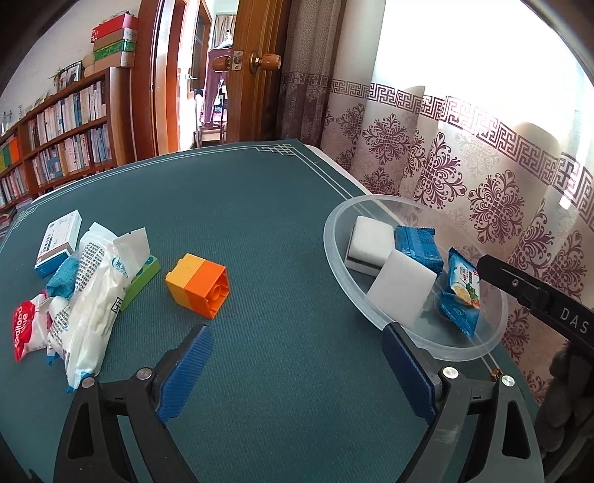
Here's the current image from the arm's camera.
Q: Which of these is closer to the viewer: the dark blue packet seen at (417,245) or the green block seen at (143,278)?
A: green block
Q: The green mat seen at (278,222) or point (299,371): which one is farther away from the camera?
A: green mat seen at (278,222)
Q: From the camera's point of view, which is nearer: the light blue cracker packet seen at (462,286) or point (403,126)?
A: light blue cracker packet seen at (462,286)
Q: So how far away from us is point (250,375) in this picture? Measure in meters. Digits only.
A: 0.141
